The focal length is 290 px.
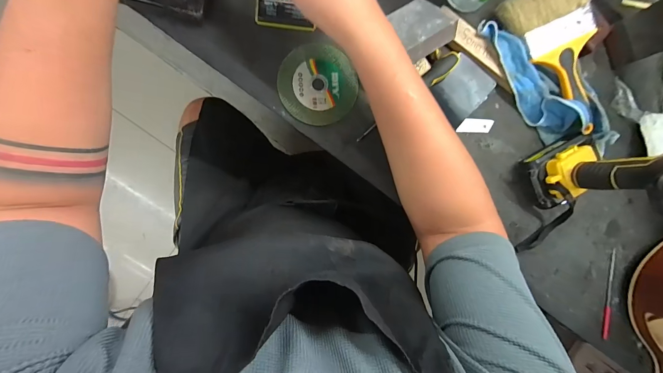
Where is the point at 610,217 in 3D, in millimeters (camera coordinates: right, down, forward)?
(429, 48, 453)

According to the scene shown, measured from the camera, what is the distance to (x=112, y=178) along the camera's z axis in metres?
1.05

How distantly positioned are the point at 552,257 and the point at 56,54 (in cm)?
62.7

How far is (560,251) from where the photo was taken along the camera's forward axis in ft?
1.45

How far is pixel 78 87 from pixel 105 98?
1.08 inches

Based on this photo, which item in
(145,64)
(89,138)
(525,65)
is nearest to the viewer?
(89,138)

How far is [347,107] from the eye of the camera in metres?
0.39

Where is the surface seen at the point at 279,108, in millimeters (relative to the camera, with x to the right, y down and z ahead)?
(-68, -101, 385)

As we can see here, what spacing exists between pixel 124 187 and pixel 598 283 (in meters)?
1.29

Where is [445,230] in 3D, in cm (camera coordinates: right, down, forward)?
(13.3, 5.2, 34.3)

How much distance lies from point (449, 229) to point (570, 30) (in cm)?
32.9

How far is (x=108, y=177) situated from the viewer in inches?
40.96

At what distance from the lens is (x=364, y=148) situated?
0.40 m

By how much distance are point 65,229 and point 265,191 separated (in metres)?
0.31

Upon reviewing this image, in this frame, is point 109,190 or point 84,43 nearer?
point 84,43

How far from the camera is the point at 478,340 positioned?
244mm

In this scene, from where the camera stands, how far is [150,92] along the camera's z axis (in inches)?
41.90

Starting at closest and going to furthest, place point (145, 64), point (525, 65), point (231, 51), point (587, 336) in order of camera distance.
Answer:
point (231, 51), point (525, 65), point (587, 336), point (145, 64)

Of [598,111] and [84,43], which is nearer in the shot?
[84,43]

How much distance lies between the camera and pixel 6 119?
0.23 meters

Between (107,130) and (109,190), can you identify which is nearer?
(107,130)

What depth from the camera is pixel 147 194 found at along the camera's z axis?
107.7 centimetres

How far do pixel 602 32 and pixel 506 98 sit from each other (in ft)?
0.58
